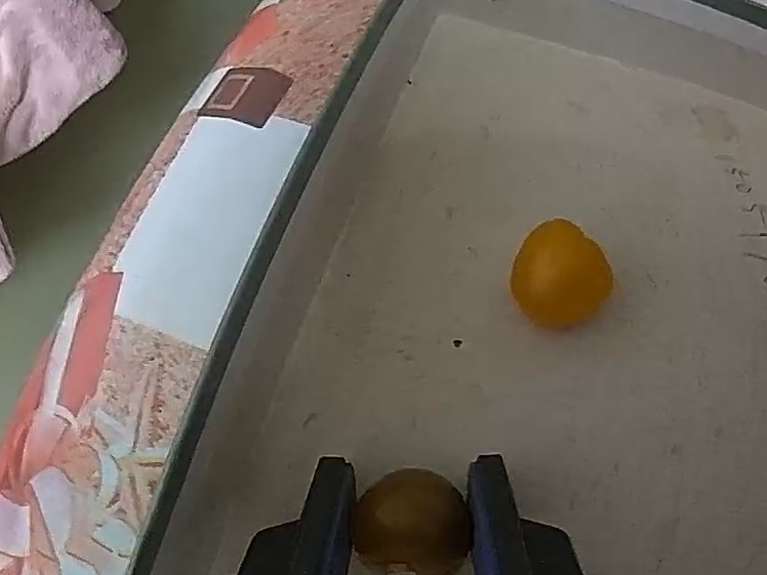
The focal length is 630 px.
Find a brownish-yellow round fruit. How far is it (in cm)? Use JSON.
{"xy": [409, 526], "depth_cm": 11.0}
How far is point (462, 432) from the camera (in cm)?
13.4
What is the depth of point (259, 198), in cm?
15.7
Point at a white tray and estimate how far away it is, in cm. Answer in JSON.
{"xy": [740, 480], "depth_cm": 12.7}
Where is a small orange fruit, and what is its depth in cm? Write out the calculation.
Position in the image: (558, 276)
Edge pixels: (523, 241), (594, 312)
Apparent span = √((594 - 523)² + (312 - 241)²) = 100 px
Real span ≈ 2.2 cm
Distance from the camera = focal length · real span / apparent span = 630 · 2.2 / 100 = 13.9 cm
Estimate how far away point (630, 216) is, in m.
0.152
